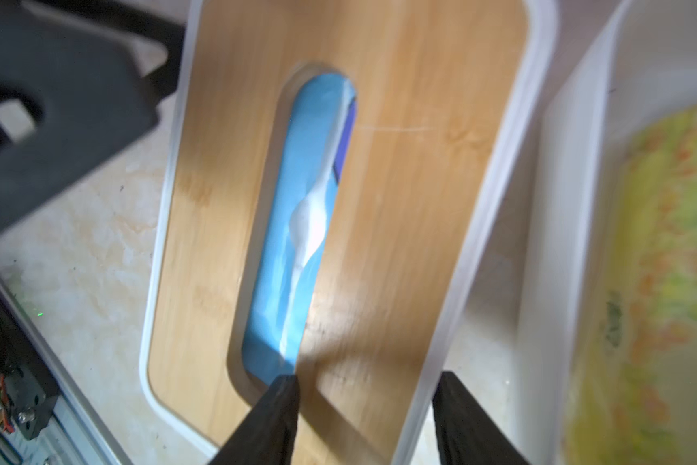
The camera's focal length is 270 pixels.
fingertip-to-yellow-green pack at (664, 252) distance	9 cm
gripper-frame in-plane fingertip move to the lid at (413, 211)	right by 1 cm; up by 6 cm
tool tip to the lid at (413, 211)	6 cm
